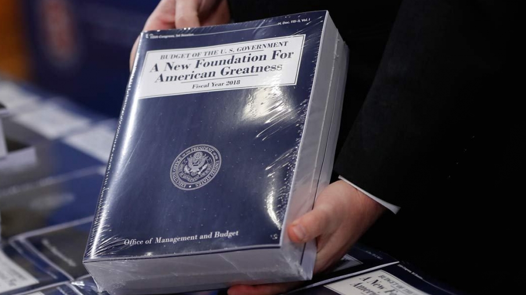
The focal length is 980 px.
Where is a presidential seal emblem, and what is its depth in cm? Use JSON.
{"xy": [195, 166], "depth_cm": 104.8}
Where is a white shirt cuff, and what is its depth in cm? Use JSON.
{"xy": [374, 198], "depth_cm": 109.0}
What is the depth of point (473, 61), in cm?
105.7
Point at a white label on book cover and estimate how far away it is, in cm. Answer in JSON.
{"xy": [221, 67], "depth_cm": 110.9}
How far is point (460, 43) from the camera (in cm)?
105.6
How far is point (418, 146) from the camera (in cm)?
108.1
